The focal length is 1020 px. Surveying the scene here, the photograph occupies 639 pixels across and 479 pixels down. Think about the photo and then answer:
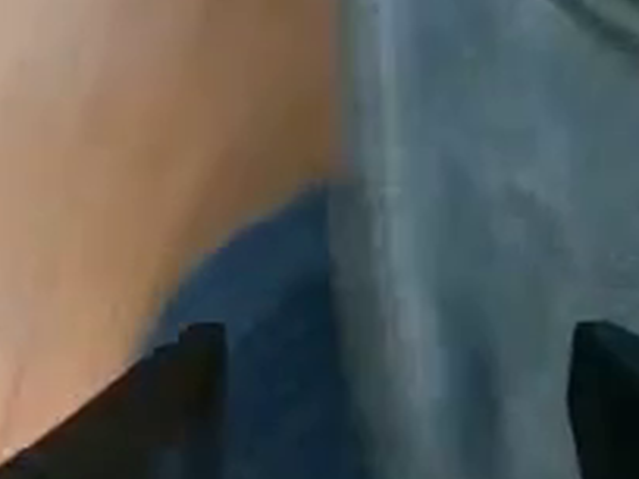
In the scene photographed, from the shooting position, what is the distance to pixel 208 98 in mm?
168

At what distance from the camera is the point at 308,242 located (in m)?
0.166

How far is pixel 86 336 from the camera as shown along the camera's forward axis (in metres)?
0.165

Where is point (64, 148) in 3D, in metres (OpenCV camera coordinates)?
(-0.040, -0.015, 0.162)

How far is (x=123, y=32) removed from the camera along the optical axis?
0.163 meters

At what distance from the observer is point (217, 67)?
0.168m

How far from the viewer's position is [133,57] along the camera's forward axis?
0.164 m

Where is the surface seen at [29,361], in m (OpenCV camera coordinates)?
(-0.046, 0.019, 0.163)

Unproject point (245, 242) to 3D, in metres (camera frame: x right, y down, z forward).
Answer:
(-0.012, 0.000, 0.169)

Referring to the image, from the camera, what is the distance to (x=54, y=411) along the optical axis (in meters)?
0.165

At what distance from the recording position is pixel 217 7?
0.167 metres

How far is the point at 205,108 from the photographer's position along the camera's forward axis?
0.168m
